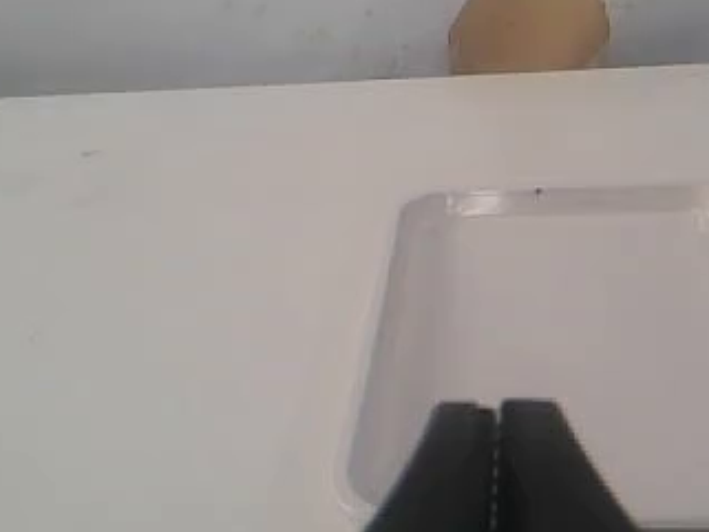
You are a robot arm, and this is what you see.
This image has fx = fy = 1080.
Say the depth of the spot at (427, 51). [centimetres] It's 73.0 centimetres away.
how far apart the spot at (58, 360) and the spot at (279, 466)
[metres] Straight line: 0.127 metres.
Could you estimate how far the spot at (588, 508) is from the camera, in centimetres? The depth is 9.1 centimetres.
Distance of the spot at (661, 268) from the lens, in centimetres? Looks like 49.1 centimetres.
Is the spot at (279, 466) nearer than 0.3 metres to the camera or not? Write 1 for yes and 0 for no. 0
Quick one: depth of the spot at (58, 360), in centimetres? Roughly 48.7 centimetres.
